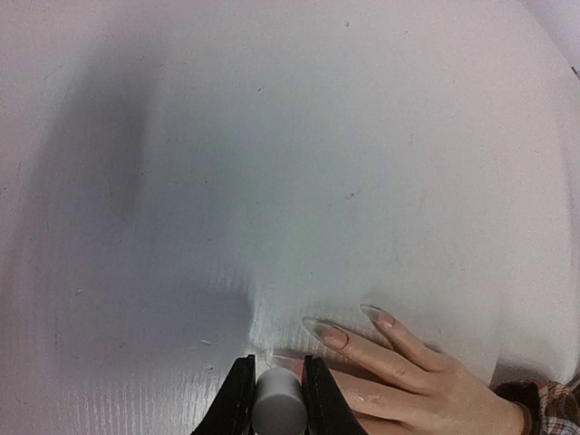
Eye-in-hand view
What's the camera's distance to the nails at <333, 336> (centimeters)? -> 14.3 centimeters
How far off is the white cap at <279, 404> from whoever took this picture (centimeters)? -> 6.5 centimeters
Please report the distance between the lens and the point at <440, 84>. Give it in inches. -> 8.3 inches
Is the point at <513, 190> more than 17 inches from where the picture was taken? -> no
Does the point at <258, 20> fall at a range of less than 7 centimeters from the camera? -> no
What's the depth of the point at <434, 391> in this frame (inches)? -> 5.6 inches
